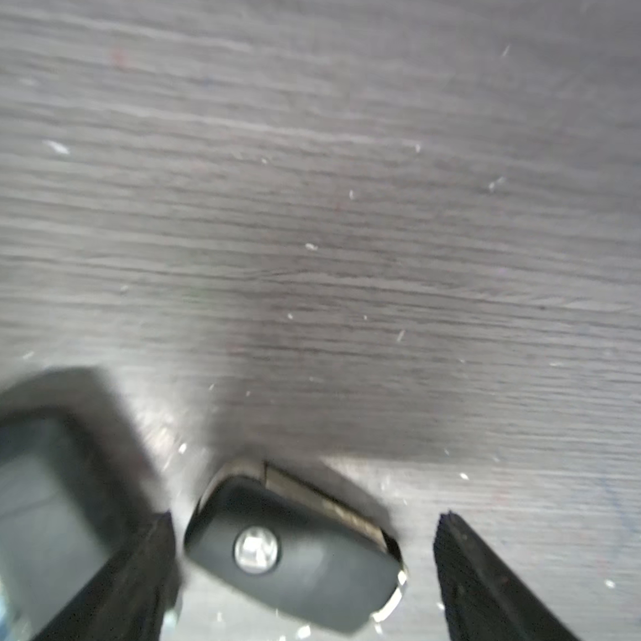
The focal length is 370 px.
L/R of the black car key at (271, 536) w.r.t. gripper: left
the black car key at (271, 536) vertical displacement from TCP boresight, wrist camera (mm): 7 down
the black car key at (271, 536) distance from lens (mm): 101
